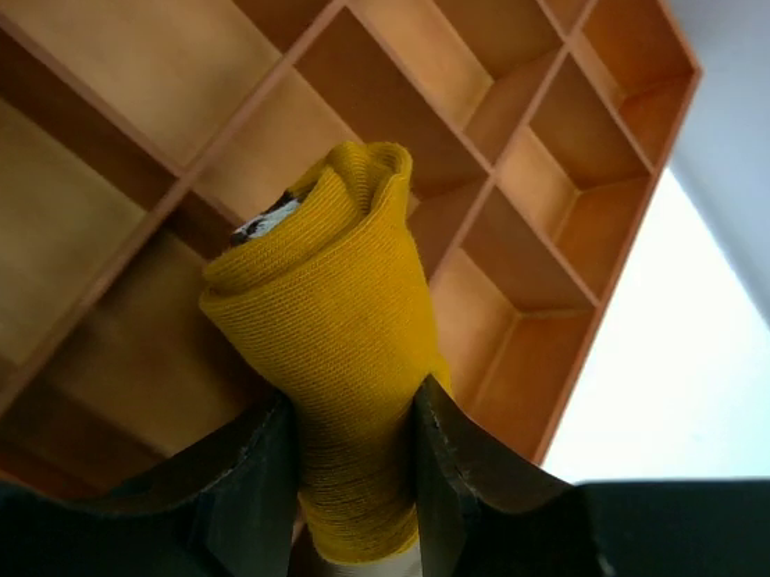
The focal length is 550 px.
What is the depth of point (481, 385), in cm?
27.0
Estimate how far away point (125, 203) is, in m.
0.184
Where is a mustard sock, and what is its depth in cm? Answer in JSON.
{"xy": [323, 302], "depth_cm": 10.6}
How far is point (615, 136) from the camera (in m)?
0.277
